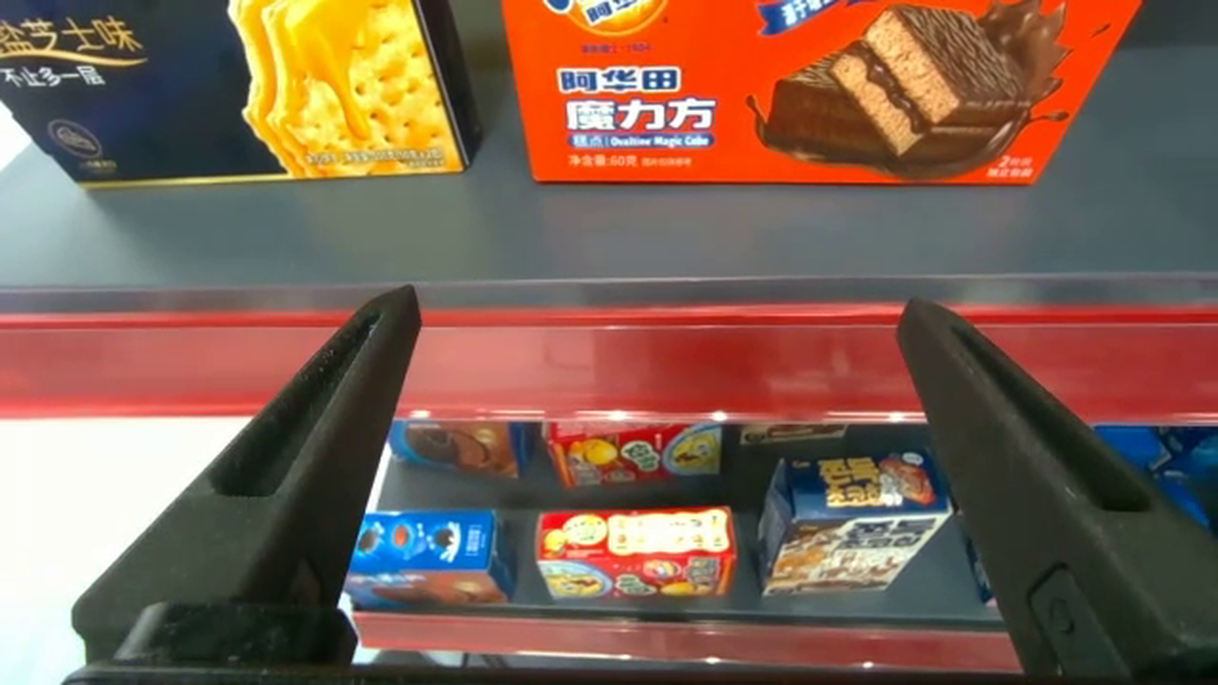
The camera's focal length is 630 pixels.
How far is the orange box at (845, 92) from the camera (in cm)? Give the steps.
Physical size ≈ 18.3 cm
Edges: (520, 92), (1087, 92)
Size in pixels = 1087 - 520 = 567 px
Depth = focal length * physical size / size in pixels = 630 * 18.3 / 567 = 20.3 cm
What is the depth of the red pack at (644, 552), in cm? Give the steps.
Physical size ≈ 14.9 cm
Edges: (537, 556), (735, 550)
Size in pixels = sqrt((735 - 537)^2 + (556 - 550)^2) = 198 px
Depth = focal length * physical size / size in pixels = 630 * 14.9 / 198 = 47.4 cm
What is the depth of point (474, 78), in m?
0.267
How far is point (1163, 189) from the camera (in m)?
0.222
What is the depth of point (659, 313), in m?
0.201
